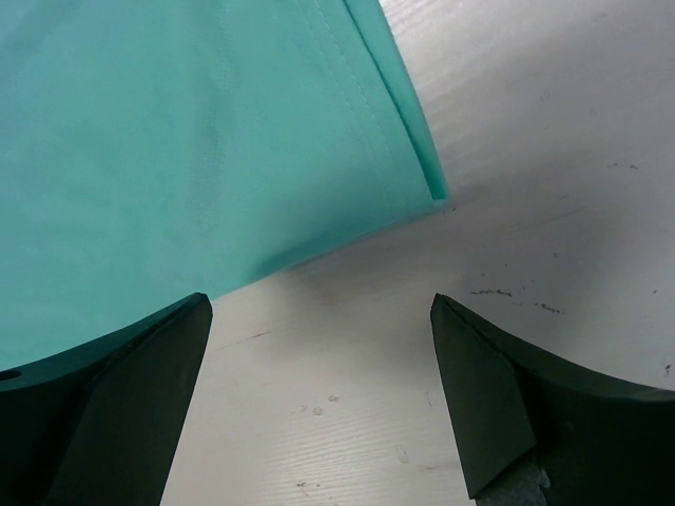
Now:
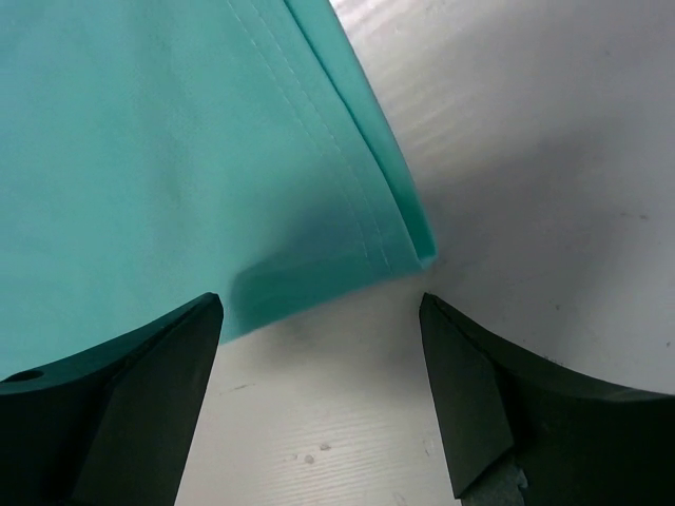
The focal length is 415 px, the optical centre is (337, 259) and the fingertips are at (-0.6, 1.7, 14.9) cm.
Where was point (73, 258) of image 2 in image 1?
[113, 203]
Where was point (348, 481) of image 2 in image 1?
[353, 434]
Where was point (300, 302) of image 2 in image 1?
[320, 248]
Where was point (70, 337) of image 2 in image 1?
[105, 281]
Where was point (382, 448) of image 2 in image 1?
[388, 400]
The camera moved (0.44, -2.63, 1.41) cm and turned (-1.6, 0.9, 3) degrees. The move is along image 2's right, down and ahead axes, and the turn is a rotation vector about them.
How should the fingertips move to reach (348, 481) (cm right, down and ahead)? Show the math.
Match in image 1: (353, 434)
Lens distortion: small
With the camera's turn undone = (353, 434) rotated by (1.6, -0.9, -3) degrees = (355, 420)
Parallax in y = 420 - 481 = -61 px
Pixels from centre = 420 - 259 = 161 px
Depth = (focal length * move down - pixels from centre * move ahead) / parallax = (415 * (-2.63) - 161 * 1.41) / (-61) = (-1091.45 - 227.01) / (-61) = -1318.46 / (-61) = 21.6 cm
Right of the camera = (x - centre x) * depth / focal length = (348 - 337) * 21.6 / 415 = 0.6 cm
Down from the camera = (y - centre y) * depth / focal length = (481 - 259) * 21.6 / 415 = 11.6 cm
From the fingertips = (right, down, depth) - fingertips = (0.6, 11.6, 21.6) - (-0.6, 1.7, 14.9) = (1.2, 9.9, 6.7) cm
Would the fingertips close on that exact spot? no
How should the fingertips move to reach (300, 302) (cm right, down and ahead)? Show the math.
Match in image 1: (320, 248)
Lens distortion: small
With the camera's turn undone = (320, 248) rotated by (1.6, -0.9, -3) degrees = (313, 237)
Parallax in y = 237 - 302 = -65 px
Pixels from centre = 237 - 259 = -22 px
Depth = (focal length * move down - pixels from centre * move ahead) / parallax = (415 * (-2.63) - (-22) * 1.41) / (-65) = (-1091.45 - (-31.02)) / (-65) = -1060.43 / (-65) = 16.3 cm
Right of the camera = (x - centre x) * depth / focal length = (300 - 337) * 16.3 / 415 = -1.5 cm
Down from the camera = (y - centre y) * depth / focal length = (302 - 259) * 16.3 / 415 = 1.7 cm
From the fingertips = (right, down, depth) - fingertips = (-1.5, 1.7, 16.3) - (-0.6, 1.7, 14.9) = (-0.9, 0.0, 1.4) cm
Would the fingertips close on that exact spot? maybe
